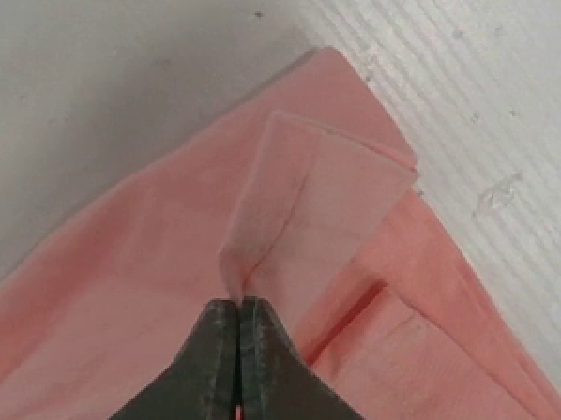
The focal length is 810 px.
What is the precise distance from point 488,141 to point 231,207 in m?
0.08

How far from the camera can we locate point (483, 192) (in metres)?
0.25

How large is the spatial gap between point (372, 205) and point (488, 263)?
4.3 centimetres

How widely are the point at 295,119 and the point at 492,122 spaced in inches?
2.32

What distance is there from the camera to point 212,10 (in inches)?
9.30

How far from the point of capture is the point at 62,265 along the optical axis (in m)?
0.25

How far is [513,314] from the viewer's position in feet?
0.84

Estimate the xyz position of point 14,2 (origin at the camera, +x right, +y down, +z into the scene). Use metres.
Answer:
(-0.079, -0.061, 0.235)

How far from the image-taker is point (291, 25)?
0.24 meters

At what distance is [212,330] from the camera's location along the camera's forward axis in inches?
4.83

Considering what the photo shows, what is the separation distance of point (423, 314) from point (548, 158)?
0.197 ft

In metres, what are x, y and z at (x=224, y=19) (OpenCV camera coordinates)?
(-0.017, -0.056, 0.237)

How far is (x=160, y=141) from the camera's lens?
0.24 m

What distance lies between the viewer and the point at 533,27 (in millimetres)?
239

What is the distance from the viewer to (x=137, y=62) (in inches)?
9.40

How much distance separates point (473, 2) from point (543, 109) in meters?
0.04

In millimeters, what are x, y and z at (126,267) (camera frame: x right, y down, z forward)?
(-48, 17, 246)

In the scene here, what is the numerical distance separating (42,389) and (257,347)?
15.8 centimetres
